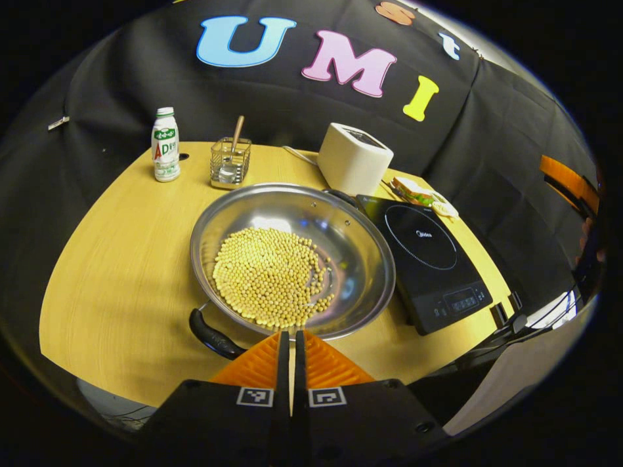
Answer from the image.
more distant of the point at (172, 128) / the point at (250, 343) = the point at (172, 128)
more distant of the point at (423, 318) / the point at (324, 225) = the point at (324, 225)
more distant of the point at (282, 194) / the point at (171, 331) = the point at (282, 194)
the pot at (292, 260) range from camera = 32.2 cm
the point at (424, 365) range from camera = 23.6 cm
